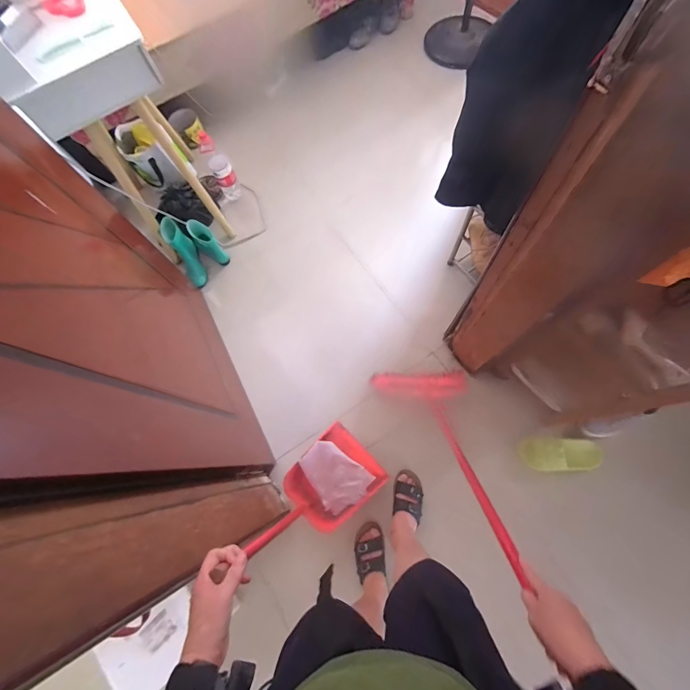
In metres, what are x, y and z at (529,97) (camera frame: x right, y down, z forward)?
(0.344, -0.461, 0.628)

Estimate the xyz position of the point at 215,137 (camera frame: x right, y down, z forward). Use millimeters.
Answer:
(-629, -1006, 1632)

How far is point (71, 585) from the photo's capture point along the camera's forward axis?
347 mm

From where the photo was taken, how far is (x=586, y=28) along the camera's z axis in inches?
21.07

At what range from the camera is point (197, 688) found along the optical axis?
1.190 feet

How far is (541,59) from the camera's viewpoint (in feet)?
1.906

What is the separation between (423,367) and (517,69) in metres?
0.895

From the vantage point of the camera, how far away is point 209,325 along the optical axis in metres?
1.260

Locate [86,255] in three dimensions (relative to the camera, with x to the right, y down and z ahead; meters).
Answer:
(-1.075, -0.373, 1.399)

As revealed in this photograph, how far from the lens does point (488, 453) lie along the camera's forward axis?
43.16 inches

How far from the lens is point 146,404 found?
678 mm

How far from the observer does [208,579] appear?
435 mm

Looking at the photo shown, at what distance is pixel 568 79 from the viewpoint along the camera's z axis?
588 millimetres

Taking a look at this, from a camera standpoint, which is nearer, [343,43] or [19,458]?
[19,458]

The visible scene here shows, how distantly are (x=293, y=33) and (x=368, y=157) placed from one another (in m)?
0.598

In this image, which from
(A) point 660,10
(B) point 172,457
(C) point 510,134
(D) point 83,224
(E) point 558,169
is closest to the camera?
(A) point 660,10

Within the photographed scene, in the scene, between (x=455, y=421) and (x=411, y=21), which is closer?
(x=455, y=421)

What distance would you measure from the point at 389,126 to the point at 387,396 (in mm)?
1265

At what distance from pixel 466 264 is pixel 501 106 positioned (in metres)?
0.681

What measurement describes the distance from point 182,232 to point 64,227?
41.7 cm

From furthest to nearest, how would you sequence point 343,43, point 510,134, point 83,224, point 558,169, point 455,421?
point 343,43, point 83,224, point 455,421, point 510,134, point 558,169

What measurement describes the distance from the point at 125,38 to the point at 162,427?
94.9cm

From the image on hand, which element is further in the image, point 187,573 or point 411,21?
point 411,21
